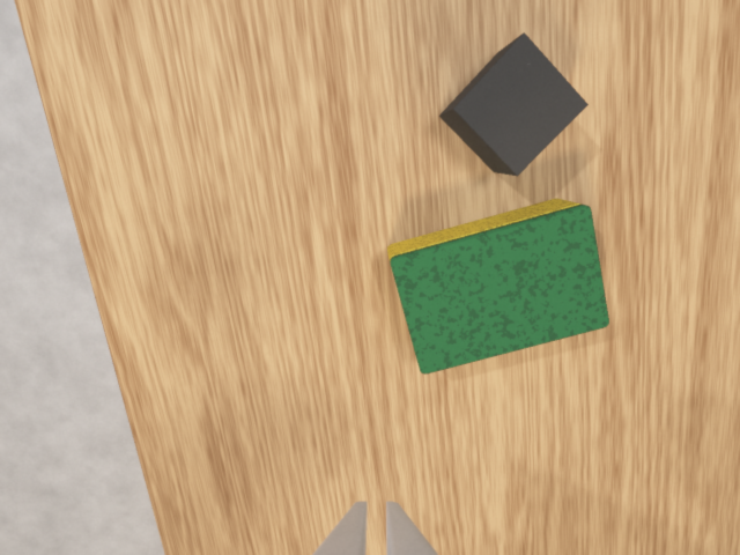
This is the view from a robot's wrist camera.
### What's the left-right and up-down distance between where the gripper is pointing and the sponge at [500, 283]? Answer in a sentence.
Go 59 millimeters right and 26 millimeters up.

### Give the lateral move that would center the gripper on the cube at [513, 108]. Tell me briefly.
58 millimeters right, more or less.

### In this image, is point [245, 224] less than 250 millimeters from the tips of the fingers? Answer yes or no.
yes

